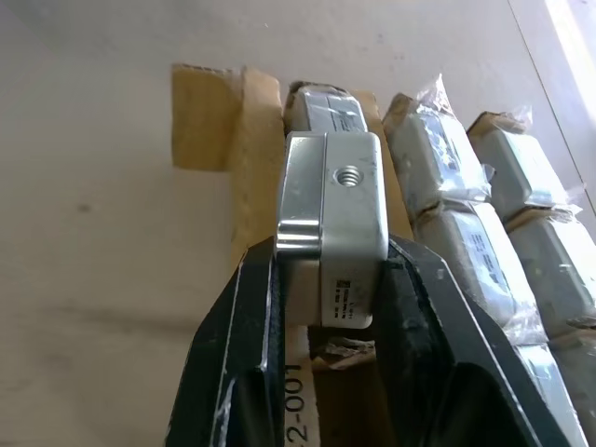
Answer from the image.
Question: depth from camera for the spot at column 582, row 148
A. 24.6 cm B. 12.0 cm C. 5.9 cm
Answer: A

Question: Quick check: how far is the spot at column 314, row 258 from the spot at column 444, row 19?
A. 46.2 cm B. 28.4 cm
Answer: B

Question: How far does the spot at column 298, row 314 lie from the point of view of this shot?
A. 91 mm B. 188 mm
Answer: A

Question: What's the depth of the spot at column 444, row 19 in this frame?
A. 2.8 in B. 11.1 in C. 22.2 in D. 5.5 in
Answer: B

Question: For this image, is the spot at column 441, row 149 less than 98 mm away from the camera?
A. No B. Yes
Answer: A

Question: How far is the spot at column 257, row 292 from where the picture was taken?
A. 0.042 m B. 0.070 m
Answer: B

